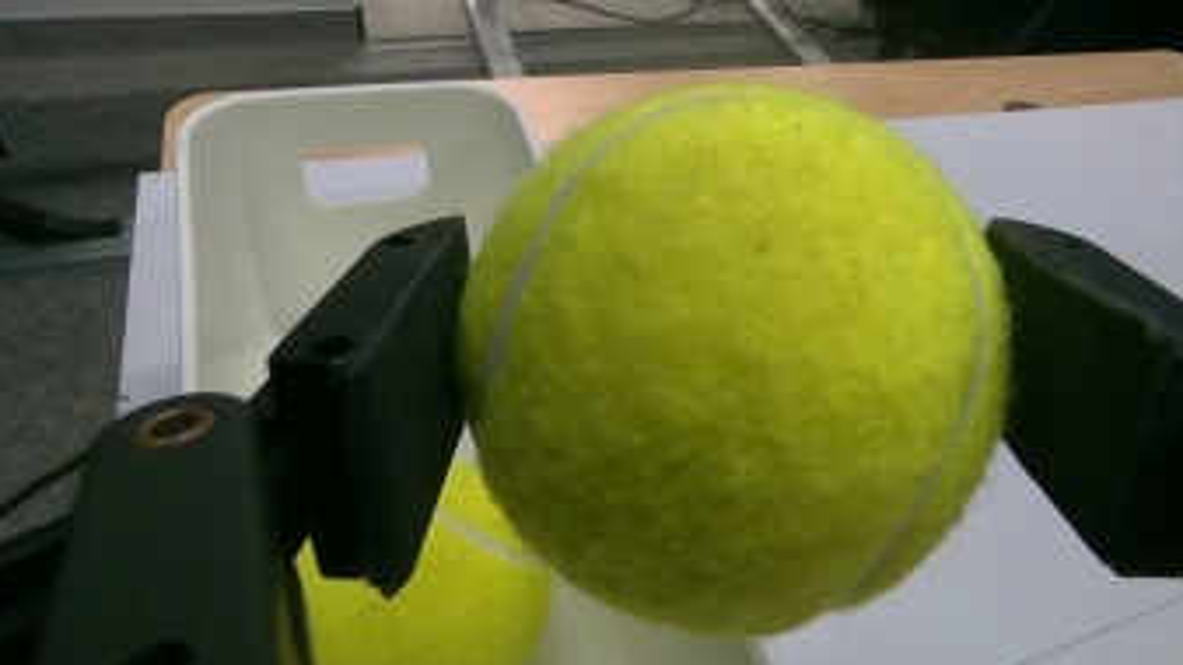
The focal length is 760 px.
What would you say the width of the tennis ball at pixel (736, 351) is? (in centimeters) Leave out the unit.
6
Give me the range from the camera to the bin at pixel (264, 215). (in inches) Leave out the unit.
10
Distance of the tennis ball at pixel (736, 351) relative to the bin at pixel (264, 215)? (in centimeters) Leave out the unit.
24
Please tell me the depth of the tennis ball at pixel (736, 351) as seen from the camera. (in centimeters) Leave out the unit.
7
